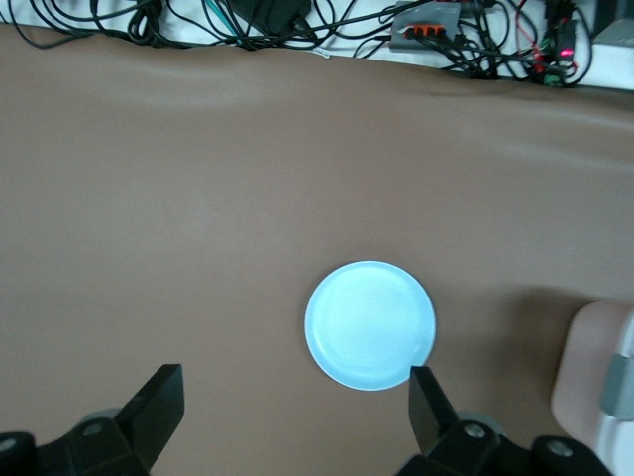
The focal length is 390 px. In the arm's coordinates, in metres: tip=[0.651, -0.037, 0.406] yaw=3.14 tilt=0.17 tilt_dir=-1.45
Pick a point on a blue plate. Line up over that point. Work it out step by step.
Blue plate: pixel (370, 321)
Spot straight below the gripper: (320, 306)
Gap right in the image ≈ 0.074 m
Gap up in the image ≈ -0.024 m
Image right, in the arm's axes = (cos(yaw), sin(yaw)) = (cos(3.14), sin(3.14)) = (-1.000, 0.002)
Image up, in the arm's axes = (-sin(yaw), cos(yaw)) = (-0.002, -1.000)
Move = gap right · image right + gap up · image up = 0.074 · (-1.000, 0.002) + (-0.024) · (-0.002, -1.000) = (-0.074, 0.024) m
New position = tip + move = (0.651, -0.037) + (-0.074, 0.024) = (0.577, -0.013) m
Length of the move = √((-0.074)² + 0.024²) = 0.078 m
Lined up to begin with (within 0.02 m)? 0.078 ≥ 0.02, so no
